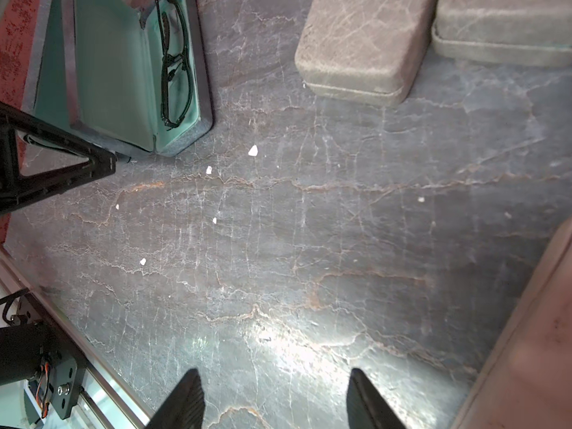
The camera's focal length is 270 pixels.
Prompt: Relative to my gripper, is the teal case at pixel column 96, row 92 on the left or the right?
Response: Left.

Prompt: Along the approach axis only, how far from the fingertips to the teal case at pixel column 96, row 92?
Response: 19.3 centimeters.

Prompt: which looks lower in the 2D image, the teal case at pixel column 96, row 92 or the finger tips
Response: The finger tips.

